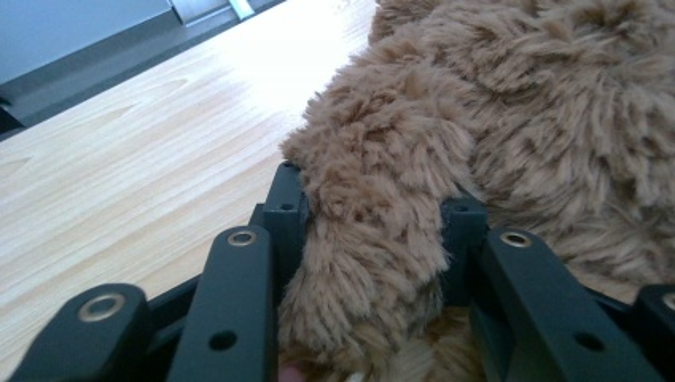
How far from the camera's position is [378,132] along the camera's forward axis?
0.094m

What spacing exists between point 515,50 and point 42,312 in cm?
28.5

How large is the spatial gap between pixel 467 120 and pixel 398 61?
0.027m

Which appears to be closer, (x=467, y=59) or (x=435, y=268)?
(x=435, y=268)

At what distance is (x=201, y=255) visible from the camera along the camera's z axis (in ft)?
0.704

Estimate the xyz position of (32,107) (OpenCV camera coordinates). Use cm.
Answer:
(-119.6, -32.9, 134.4)

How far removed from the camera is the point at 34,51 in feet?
4.454

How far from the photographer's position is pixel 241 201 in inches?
9.07

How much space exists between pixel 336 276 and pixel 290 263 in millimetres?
12

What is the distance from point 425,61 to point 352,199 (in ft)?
0.161

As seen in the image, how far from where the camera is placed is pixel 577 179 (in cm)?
9.8

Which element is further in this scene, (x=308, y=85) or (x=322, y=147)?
(x=308, y=85)

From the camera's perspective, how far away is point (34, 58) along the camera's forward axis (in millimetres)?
1372

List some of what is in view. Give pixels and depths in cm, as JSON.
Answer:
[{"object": "furry limb", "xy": [374, 159], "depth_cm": 9.1}]

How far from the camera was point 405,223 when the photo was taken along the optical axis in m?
0.084

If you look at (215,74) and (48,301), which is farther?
(215,74)

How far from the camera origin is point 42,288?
0.221m

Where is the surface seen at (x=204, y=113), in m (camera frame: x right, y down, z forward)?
(-0.108, -0.063, 0.280)
